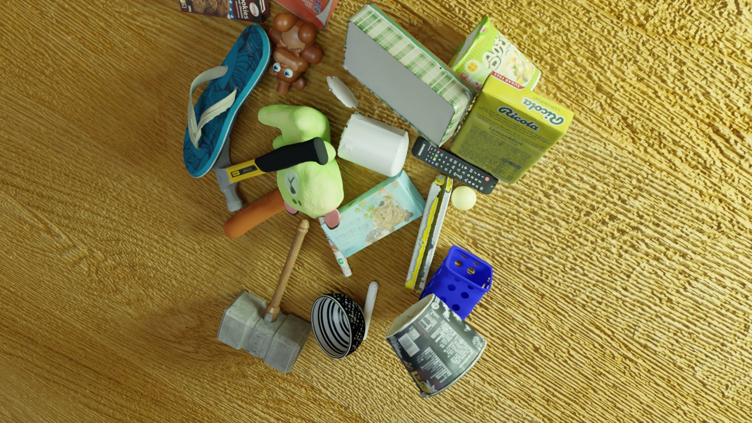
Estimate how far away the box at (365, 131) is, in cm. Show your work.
Edge pixels: (326, 80), (408, 145)
Physical size ~ 16.5 cm
Size in the image = sqrt((408 - 326)**2 + (145 - 80)**2) = 105 px
Focal length ~ 540 px
Depth = focal length * physical size / size in the image = 540 * 16.5 / 105 = 84.9 cm
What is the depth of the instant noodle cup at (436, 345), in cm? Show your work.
Edge pixels: (406, 309), (461, 377)
Physical size ~ 13.8 cm
Size in the image = sqrt((461 - 406)**2 + (377 - 309)**2) = 87 px
Depth = focal length * physical size / size in the image = 540 * 13.8 / 87 = 85.7 cm
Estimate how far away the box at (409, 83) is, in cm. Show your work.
Edge pixels: (348, 22), (461, 121)
Physical size ~ 21.4 cm
Size in the image = sqrt((461 - 348)**2 + (121 - 22)**2) = 150 px
Depth = focal length * physical size / size in the image = 540 * 21.4 / 150 = 77.0 cm
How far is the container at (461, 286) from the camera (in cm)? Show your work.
Edge pixels: (480, 258), (449, 307)
Physical size ~ 10.0 cm
Size in the image = sqrt((480 - 449)**2 + (307 - 258)**2) = 58 px
Depth = focal length * physical size / size in the image = 540 * 10.0 / 58 = 93.1 cm
